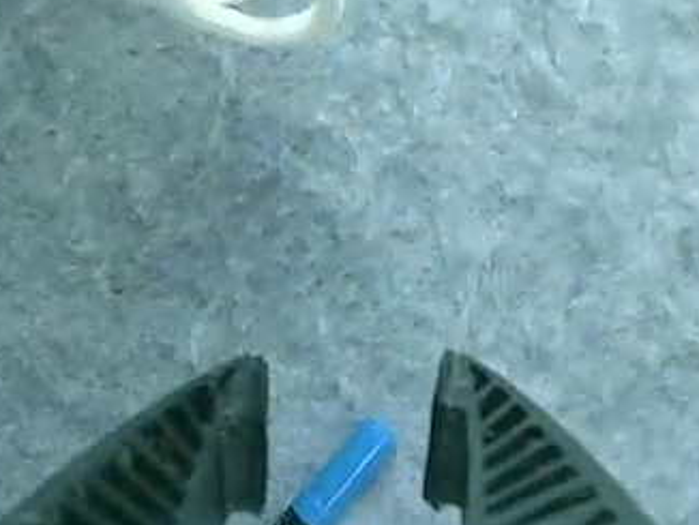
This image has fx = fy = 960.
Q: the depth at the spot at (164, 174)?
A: Roughly 21.6cm from the viewpoint.
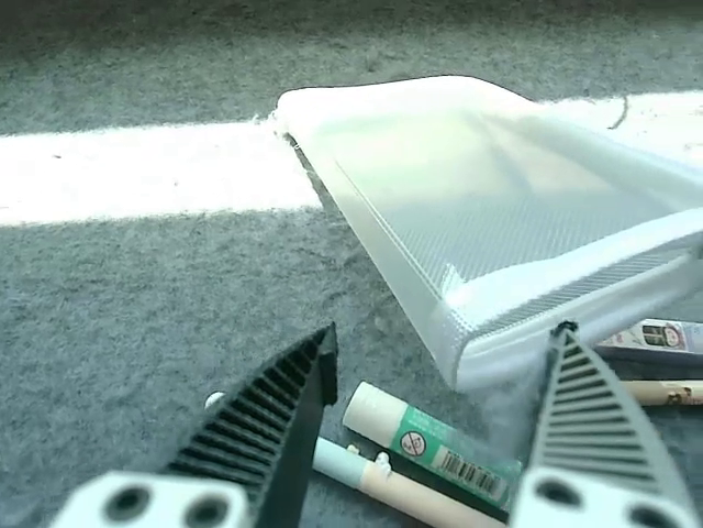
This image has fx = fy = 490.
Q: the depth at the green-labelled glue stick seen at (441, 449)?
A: Roughly 19.1cm from the viewpoint.
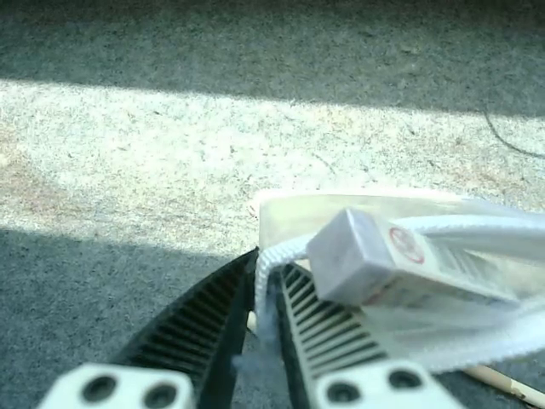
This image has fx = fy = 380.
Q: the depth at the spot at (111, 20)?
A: Roughly 34.3cm from the viewpoint.
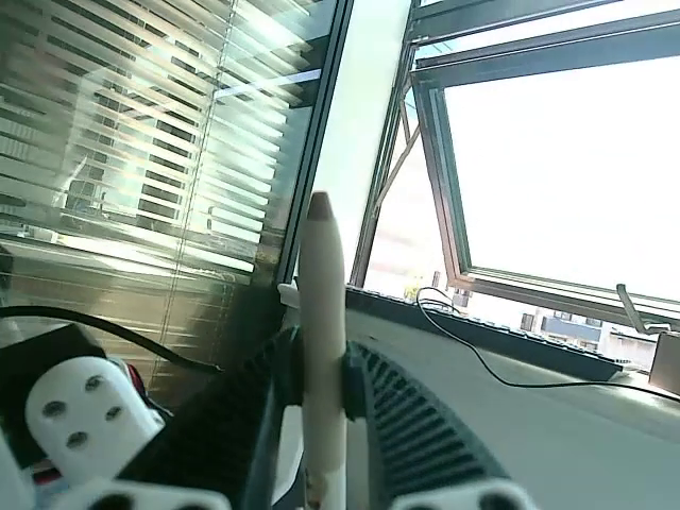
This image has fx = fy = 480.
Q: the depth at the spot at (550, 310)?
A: Roughly 93.9cm from the viewpoint.
